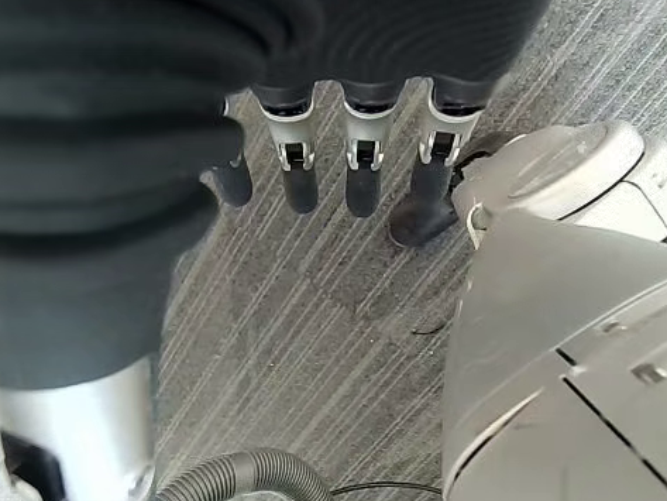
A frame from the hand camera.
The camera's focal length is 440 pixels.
* **depth at the surface at <566, 450>:** 0.123 meters.
* **depth reading for the surface at <632, 115>:** 0.521 meters.
* **the surface at <518, 95> depth value:** 0.538 meters.
